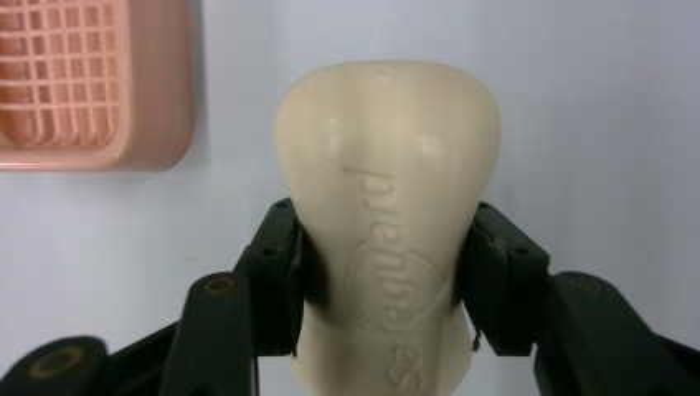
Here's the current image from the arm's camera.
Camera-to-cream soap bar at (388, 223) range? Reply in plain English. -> The z-distance from the camera to the cream soap bar at (388, 223) is 7.7 cm.
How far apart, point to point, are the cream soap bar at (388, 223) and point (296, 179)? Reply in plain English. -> As the crow flies, the cream soap bar at (388, 223) to point (296, 179) is 2.3 cm.
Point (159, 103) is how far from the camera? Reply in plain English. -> Along the camera's viewing axis, point (159, 103) is 14.1 cm out.
